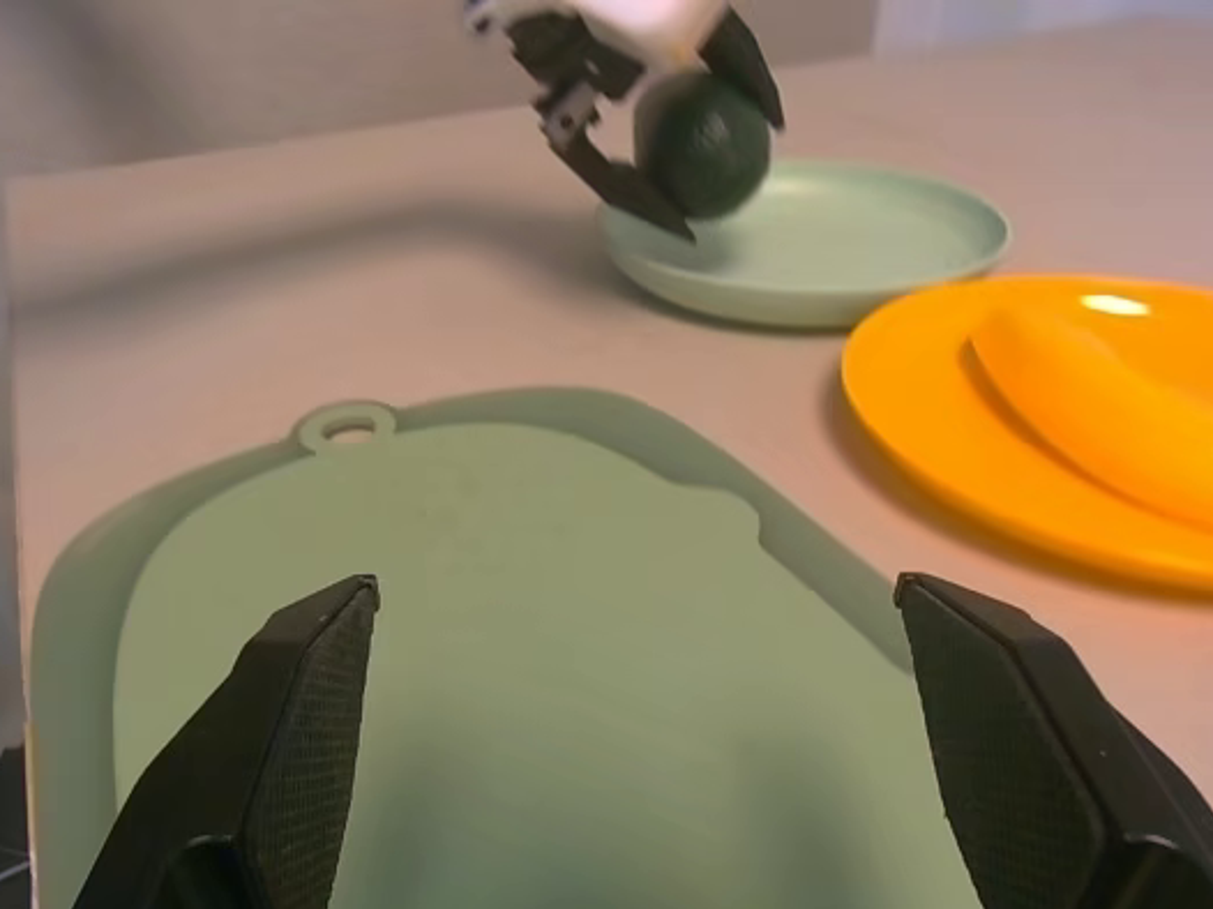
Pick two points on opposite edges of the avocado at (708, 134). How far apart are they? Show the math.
Actual size ≈ 5.1 cm
Edges: (658, 188), (743, 97)
Size in the image = √((743 − 658)² + (188 − 97)²) = 125 px
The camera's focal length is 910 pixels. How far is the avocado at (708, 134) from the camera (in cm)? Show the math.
Distance from the camera = focal length × actual size / size in the image = 910 × 5.1 / 125 = 37.1 cm
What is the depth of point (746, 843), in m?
0.188
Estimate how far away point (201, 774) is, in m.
0.088
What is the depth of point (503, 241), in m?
0.468
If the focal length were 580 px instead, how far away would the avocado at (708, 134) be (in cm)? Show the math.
Distance from the camera = focal length × actual size / size in the image = 580 × 5.1 / 125 = 23.7 cm
